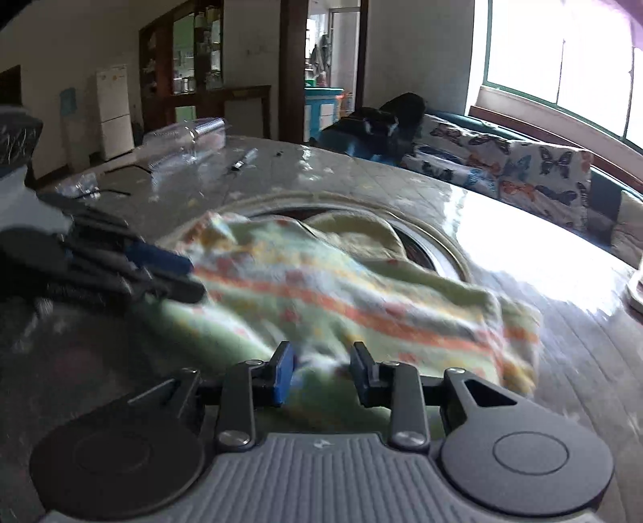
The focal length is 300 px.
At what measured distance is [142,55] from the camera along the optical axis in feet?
10.236

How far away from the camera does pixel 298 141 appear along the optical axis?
271.8cm

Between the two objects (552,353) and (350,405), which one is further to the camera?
(552,353)

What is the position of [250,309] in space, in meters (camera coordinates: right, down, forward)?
(-0.047, 0.021, 0.195)

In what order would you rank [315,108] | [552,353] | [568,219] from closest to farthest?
[552,353] → [568,219] → [315,108]

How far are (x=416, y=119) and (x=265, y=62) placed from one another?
5.346ft

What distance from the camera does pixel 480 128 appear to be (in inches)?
58.91

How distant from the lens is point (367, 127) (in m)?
1.361

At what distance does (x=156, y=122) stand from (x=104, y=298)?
502.0 cm

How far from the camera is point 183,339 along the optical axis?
0.172 metres

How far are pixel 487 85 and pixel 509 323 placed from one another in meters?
2.723

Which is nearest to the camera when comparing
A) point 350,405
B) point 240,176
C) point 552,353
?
point 350,405

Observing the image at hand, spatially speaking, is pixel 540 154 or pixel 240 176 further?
pixel 540 154

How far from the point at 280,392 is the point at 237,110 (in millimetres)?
3189

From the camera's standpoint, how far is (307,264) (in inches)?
8.87

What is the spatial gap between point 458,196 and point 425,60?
5.946 feet

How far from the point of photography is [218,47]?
100.73 inches

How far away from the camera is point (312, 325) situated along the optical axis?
0.592 ft

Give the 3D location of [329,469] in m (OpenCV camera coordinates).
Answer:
(0.001, 0.036, 0.048)

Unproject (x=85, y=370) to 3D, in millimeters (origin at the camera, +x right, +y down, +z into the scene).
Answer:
(-166, 64, 153)

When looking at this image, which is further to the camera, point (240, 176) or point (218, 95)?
point (218, 95)

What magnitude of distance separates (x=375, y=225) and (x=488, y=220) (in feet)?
0.643

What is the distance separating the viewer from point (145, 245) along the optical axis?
192mm
